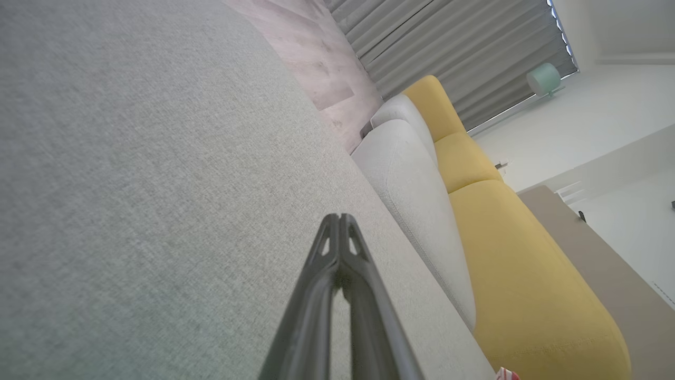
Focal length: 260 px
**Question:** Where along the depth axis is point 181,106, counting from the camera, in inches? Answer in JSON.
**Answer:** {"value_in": 6.8}

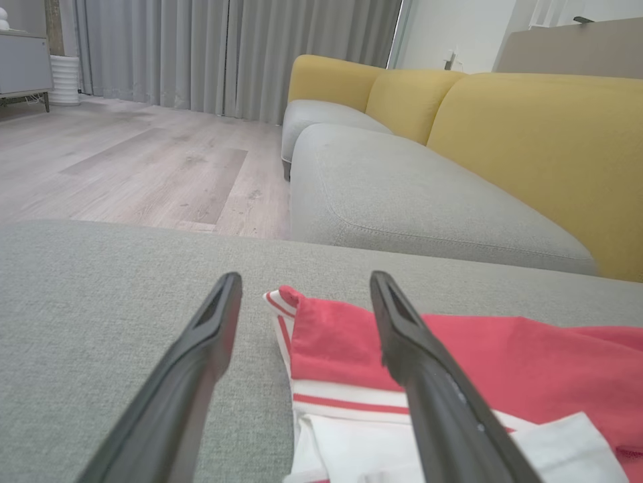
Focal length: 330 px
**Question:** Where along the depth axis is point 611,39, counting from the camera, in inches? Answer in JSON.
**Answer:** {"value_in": 42.3}

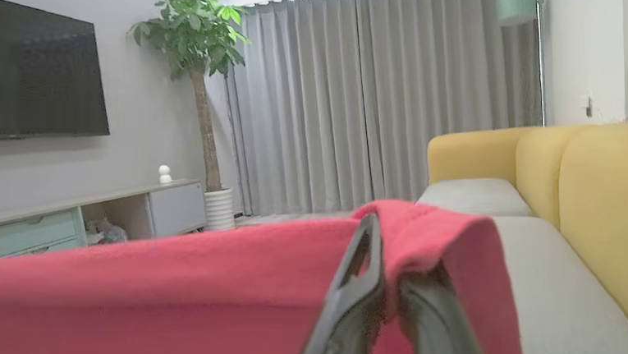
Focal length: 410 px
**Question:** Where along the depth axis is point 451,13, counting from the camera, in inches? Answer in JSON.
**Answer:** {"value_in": 133.5}

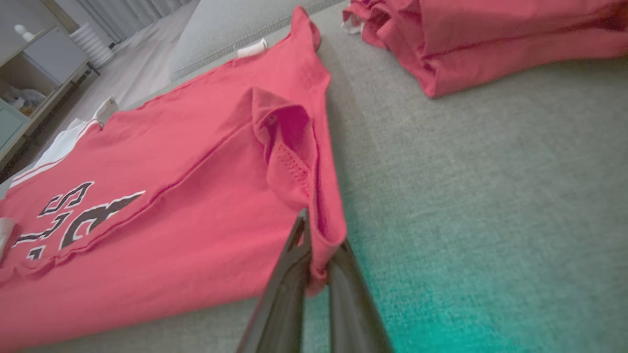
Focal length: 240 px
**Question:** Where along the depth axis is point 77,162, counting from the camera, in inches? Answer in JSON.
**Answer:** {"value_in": 9.3}

